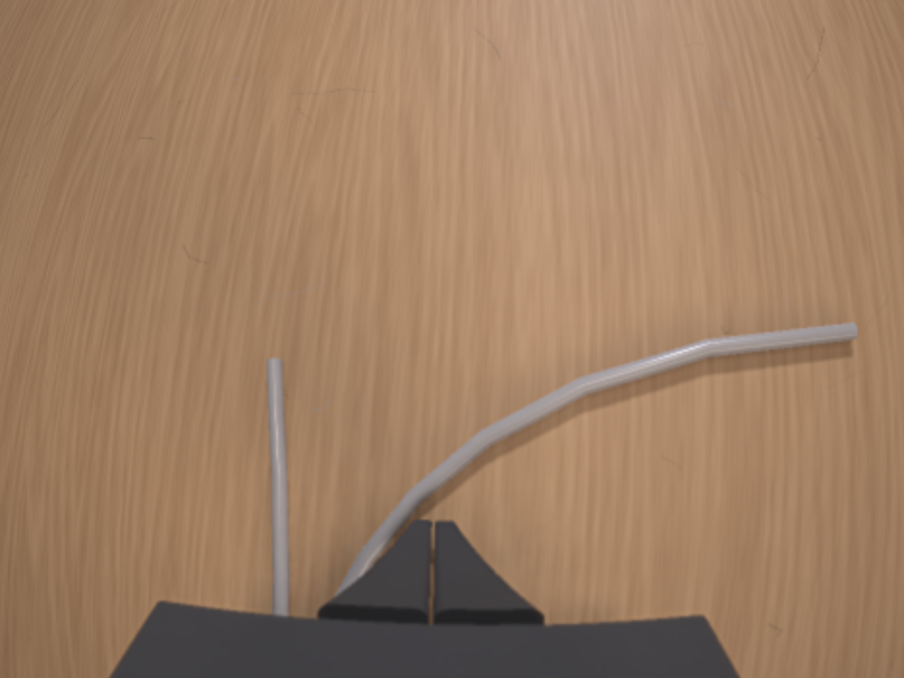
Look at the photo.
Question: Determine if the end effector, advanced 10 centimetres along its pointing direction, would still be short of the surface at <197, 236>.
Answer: No.

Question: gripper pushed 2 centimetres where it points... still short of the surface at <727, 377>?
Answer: No.

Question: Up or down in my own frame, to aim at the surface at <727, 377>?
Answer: Move up in the image.

